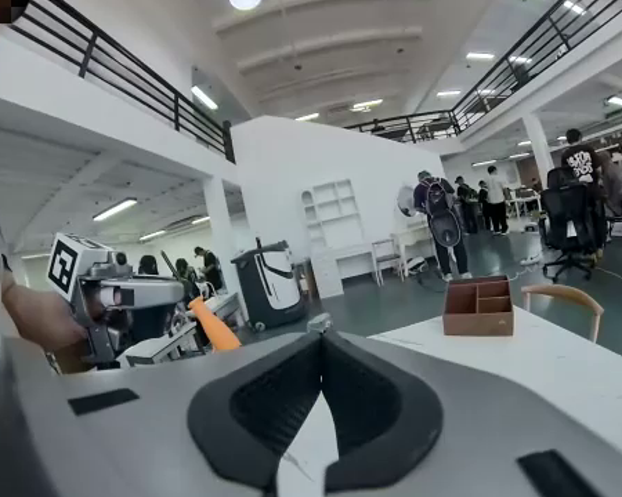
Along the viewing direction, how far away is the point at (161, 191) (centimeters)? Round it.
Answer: around 337 centimeters
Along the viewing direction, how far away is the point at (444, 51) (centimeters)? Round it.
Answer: around 354 centimeters
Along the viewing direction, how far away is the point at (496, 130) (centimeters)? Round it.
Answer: around 311 centimeters
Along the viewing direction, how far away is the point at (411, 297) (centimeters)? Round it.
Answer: around 246 centimeters
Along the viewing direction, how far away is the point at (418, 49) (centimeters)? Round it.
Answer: around 434 centimeters
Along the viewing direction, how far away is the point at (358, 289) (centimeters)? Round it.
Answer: around 331 centimeters
